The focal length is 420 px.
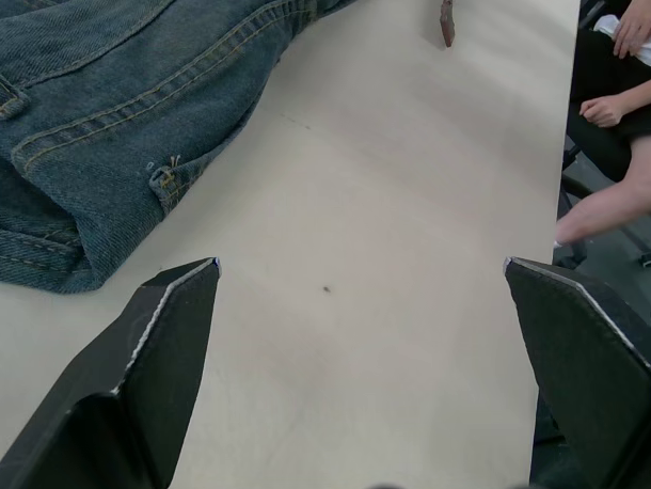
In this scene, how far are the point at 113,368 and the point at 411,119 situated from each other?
0.267 m

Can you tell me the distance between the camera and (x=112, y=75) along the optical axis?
0.198 metres

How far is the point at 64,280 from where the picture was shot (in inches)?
5.97

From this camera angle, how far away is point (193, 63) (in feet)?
0.716

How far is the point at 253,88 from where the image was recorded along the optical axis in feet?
0.753

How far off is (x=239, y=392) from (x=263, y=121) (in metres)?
0.150

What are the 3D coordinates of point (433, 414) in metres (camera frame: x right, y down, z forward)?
(0.046, 0.072, 0.179)

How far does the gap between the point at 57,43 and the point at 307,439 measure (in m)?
0.209

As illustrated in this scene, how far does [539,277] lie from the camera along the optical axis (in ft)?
0.281

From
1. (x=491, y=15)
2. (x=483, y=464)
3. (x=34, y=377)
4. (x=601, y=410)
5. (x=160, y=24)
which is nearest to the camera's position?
(x=601, y=410)

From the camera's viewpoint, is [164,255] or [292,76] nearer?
[164,255]

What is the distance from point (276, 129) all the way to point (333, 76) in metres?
0.074

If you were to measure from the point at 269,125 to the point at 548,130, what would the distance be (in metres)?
0.243

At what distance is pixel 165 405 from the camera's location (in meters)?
0.070

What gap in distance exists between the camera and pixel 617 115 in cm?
101.5

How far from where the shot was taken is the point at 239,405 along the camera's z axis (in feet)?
0.507

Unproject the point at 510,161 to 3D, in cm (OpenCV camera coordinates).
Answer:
(13.4, -6.0, 30.4)

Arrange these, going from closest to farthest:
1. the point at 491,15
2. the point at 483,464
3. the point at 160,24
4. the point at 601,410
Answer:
1. the point at 601,410
2. the point at 483,464
3. the point at 160,24
4. the point at 491,15

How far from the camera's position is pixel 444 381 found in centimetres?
18.9

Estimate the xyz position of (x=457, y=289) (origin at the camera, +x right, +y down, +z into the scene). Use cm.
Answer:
(6.9, 2.3, 22.1)

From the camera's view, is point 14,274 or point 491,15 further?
point 491,15

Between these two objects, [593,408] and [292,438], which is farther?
[292,438]

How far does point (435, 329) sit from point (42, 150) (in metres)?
0.183
